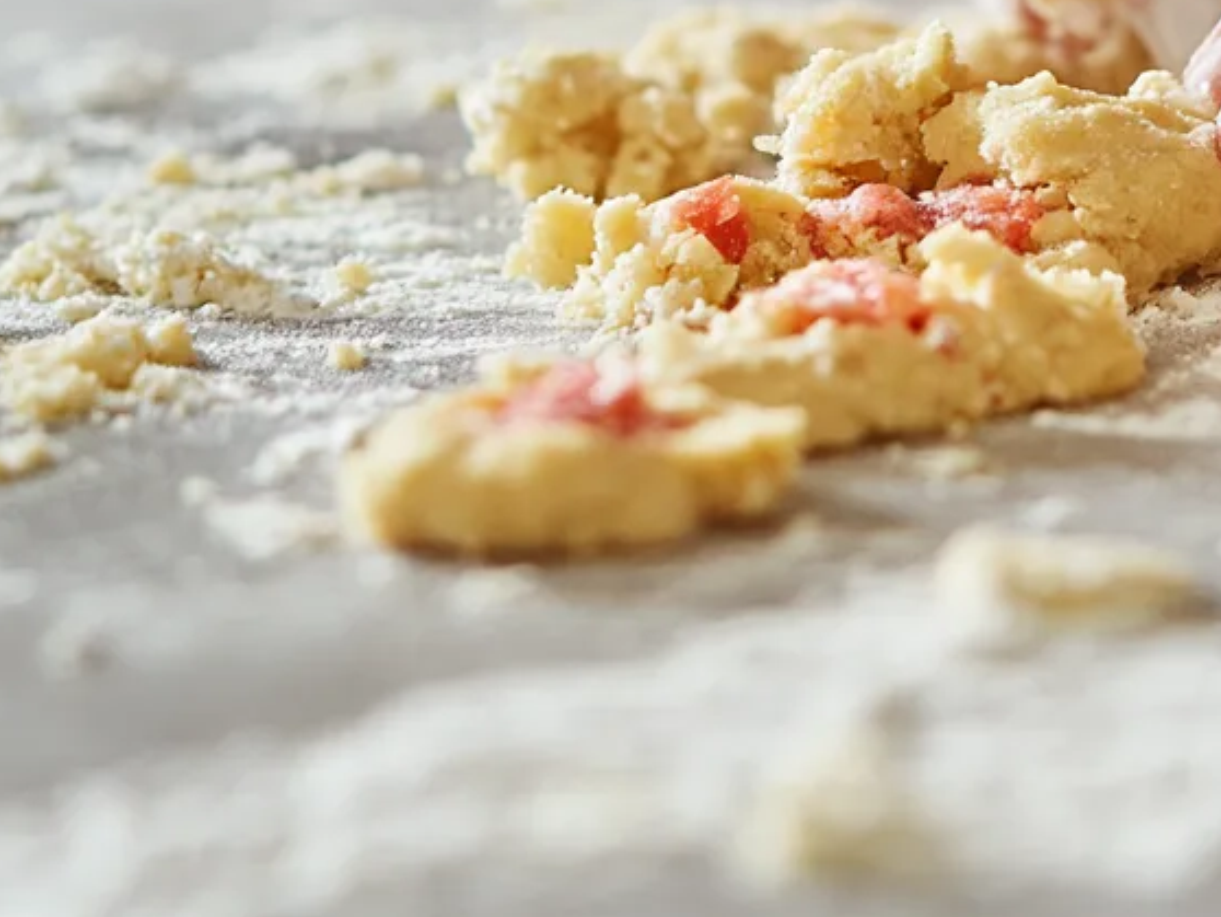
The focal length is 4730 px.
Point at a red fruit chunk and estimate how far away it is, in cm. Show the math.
Location: (843, 296)
Edges: (738, 303), (922, 294)
Size in pixels = sqrt((922 - 738)^2 + (303 - 294)^2) = 184 px
Actual size ≈ 2.2 cm
Depth = focal length * actual size / size in pixels = 4730 * 2.2 / 184 = 56.6 cm
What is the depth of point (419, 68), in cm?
68.9
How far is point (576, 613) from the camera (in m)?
0.51
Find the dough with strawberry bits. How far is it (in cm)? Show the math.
Location: (906, 342)
Edges: (646, 360), (1132, 329)
Size in pixels = sqrt((1132 - 646)^2 + (360 - 329)^2) = 487 px
Actual size ≈ 5.7 cm
Depth = focal length * actual size / size in pixels = 4730 * 5.7 / 487 = 55.4 cm
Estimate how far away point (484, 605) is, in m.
0.51
